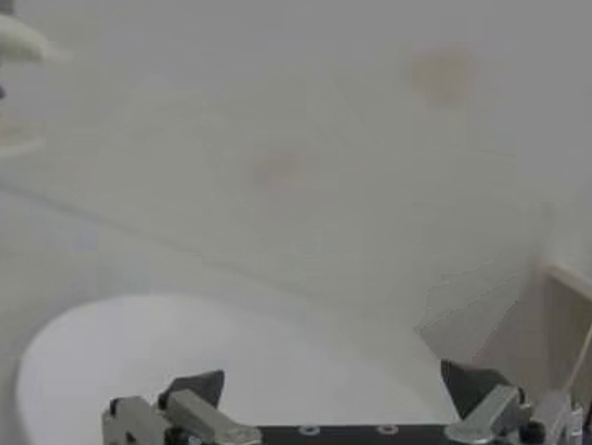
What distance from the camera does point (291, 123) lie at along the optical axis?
0.671 m

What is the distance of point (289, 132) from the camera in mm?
672

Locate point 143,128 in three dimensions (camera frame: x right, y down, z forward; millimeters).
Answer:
(-180, -110, 650)

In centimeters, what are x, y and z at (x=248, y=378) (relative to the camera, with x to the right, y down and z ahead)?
(-3.7, 12.4, 42.4)

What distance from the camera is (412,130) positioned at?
0.691 meters

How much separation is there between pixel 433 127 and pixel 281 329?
13.55 inches

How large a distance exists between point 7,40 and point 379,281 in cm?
53.3

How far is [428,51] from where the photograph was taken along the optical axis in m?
0.677

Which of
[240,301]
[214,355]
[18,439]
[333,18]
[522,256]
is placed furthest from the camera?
[522,256]

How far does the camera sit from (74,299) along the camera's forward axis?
0.452m

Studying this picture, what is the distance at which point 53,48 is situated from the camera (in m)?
0.327

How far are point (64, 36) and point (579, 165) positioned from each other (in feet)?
2.195

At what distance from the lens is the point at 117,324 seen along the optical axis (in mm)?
401

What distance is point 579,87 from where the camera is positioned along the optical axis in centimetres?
71.0

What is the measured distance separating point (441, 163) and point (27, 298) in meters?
0.506

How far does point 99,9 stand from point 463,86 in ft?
1.461

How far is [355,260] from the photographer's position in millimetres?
711

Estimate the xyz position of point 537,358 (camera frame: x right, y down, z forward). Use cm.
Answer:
(35.4, 20.0, 77.1)

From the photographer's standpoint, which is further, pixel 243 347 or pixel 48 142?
pixel 48 142

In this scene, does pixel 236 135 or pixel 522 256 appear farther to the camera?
pixel 522 256

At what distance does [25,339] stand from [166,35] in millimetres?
400

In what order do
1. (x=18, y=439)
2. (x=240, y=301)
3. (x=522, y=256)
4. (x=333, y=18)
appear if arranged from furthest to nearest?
(x=522, y=256)
(x=333, y=18)
(x=240, y=301)
(x=18, y=439)

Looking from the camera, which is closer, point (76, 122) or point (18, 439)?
point (18, 439)
